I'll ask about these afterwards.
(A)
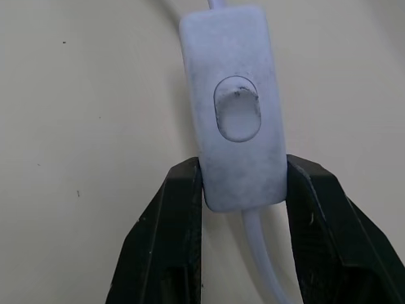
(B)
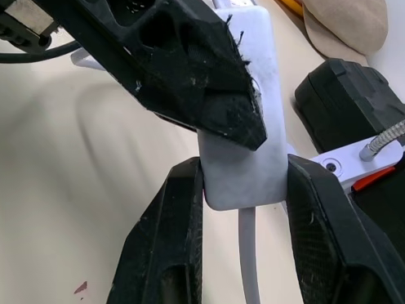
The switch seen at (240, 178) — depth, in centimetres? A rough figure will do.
9 cm
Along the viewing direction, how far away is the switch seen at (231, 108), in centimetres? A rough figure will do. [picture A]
8 cm
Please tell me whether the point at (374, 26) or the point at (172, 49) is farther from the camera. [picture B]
the point at (374, 26)
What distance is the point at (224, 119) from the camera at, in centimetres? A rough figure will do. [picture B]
8 cm
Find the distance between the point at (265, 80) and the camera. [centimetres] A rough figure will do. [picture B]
8 cm
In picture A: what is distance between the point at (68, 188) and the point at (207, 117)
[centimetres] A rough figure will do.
6 cm
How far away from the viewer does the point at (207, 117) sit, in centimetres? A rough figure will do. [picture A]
8 cm
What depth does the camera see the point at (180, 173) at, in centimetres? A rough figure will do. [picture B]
8 cm
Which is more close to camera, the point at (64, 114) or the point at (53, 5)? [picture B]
the point at (53, 5)
